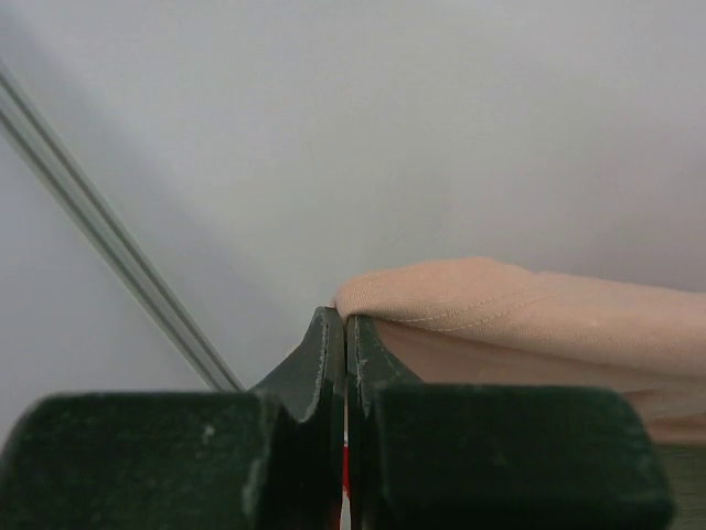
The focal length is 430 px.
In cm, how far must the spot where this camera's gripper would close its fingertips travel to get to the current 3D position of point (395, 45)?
30.5

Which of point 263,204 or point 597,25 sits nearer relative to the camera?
point 597,25

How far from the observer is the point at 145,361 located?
0.548m

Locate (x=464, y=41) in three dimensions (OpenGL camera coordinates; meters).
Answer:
(0.094, 0.191, -0.363)

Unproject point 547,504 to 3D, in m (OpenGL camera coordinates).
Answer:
(0.013, -0.016, -0.029)

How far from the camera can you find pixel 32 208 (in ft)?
1.410

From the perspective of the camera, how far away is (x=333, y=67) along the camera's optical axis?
1.261ft

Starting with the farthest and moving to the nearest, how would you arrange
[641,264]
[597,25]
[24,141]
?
[641,264], [24,141], [597,25]

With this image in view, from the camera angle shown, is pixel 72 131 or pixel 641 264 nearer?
pixel 72 131

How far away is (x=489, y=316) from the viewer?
0.157 metres

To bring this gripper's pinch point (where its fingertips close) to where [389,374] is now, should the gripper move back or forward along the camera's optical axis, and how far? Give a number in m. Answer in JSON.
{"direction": "back", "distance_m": 0.059}

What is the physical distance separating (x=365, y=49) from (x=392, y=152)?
3.87 inches

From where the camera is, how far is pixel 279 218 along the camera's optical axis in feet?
1.606

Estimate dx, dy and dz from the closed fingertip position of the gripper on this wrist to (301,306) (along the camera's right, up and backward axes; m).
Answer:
(-0.067, -0.034, -0.430)

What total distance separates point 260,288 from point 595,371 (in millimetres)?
445

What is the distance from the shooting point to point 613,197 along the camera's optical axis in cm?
43.9

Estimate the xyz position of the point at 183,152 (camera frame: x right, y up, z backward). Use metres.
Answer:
(-0.176, 0.118, -0.446)

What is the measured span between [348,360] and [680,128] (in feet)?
1.455

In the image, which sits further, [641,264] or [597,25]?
[641,264]

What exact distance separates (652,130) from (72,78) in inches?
21.47

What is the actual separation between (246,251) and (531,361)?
410mm

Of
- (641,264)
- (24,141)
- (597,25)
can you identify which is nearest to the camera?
(597,25)

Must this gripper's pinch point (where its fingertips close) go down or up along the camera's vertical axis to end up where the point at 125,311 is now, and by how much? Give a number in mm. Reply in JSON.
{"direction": "down", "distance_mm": 36}

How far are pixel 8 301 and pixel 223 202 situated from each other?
0.220m

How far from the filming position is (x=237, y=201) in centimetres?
48.0

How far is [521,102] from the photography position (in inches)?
15.32

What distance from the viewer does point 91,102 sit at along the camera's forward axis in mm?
419
